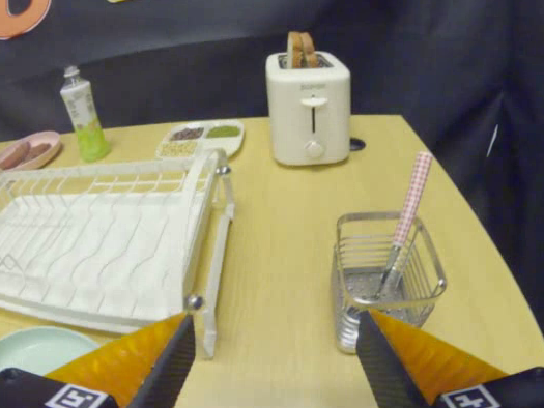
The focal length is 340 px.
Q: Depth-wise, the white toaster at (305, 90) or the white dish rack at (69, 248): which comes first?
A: Going with the white dish rack.
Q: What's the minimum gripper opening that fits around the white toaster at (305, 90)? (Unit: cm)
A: Roughly 11.6 centimeters.
